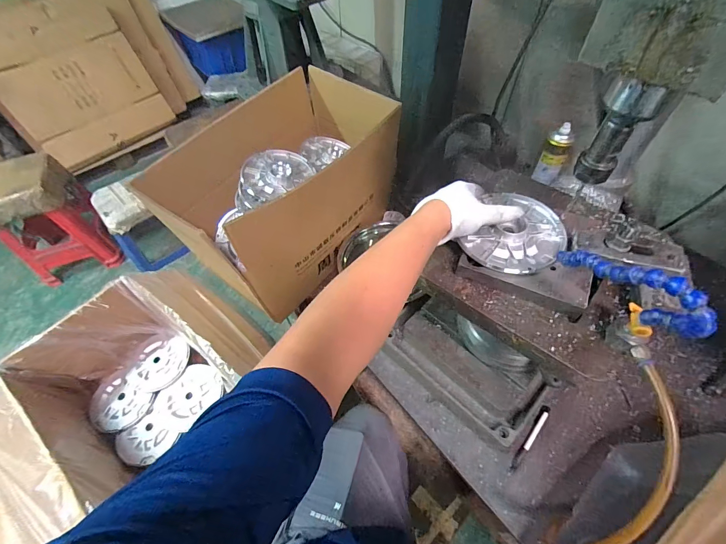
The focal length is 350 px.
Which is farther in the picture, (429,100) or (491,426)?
(429,100)

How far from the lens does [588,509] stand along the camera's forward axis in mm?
516

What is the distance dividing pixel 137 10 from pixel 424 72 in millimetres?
1988

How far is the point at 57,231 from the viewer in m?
1.541

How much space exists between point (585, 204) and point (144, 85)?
2269 millimetres

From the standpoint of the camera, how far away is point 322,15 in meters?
1.520

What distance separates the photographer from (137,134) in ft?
6.708

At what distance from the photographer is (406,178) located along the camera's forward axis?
87.6 centimetres

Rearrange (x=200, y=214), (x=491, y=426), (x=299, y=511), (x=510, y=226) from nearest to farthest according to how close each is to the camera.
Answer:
(x=510, y=226), (x=299, y=511), (x=491, y=426), (x=200, y=214)

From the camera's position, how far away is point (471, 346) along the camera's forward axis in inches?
25.35

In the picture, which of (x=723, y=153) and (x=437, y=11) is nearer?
(x=437, y=11)

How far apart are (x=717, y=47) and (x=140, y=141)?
2503mm

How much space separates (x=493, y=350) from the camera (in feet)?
2.046

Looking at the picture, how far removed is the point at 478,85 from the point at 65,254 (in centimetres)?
193.2

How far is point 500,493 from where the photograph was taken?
58.1cm

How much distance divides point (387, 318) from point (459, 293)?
0.132 metres

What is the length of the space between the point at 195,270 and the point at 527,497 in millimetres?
1734

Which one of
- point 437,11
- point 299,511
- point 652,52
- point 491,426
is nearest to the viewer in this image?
point 652,52

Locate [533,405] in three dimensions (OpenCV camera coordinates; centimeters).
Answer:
(29.5, 23.3, 60.0)

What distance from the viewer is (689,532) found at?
424 mm

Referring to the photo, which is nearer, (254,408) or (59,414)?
(254,408)

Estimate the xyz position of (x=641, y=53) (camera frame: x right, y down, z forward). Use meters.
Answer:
(0.188, -0.147, 0.233)

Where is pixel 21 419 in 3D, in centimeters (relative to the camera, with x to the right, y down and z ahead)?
(-55.0, 23.7, 55.6)
